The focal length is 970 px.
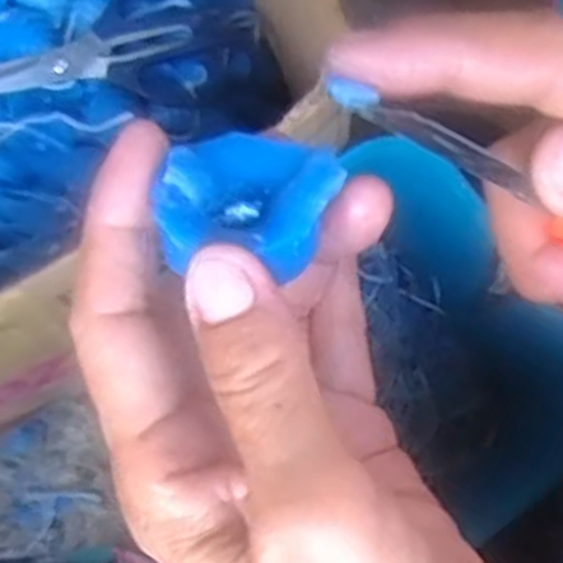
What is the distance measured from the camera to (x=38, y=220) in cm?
54.4

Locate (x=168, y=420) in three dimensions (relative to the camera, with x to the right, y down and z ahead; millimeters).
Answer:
(-23, 29, 201)

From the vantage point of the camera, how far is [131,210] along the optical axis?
208mm

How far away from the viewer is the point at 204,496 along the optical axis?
0.195 m

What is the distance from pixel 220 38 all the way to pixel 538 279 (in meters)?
0.392

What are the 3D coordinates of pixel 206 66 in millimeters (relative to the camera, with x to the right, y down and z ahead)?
(-43, -124, 581)

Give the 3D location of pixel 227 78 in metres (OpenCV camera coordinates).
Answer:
(-0.031, -0.119, 0.588)

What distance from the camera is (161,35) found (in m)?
0.580

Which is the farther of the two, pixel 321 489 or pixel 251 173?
pixel 251 173

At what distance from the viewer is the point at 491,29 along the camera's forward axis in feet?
0.627

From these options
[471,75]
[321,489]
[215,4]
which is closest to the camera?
[321,489]

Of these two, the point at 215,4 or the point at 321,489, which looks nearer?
the point at 321,489

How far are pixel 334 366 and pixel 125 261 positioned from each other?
6.0 centimetres

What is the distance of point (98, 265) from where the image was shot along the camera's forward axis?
0.206 m

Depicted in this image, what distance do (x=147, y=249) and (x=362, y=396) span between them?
0.066m

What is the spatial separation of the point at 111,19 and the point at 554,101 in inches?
16.27

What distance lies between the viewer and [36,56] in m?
0.565

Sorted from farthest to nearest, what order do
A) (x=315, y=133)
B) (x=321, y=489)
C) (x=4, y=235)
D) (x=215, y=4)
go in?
(x=215, y=4)
(x=4, y=235)
(x=315, y=133)
(x=321, y=489)

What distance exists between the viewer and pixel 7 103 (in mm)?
564

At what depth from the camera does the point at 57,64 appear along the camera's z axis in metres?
0.565

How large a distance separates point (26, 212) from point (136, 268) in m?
0.359

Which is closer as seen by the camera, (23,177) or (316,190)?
(316,190)

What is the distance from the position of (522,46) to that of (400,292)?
390 millimetres
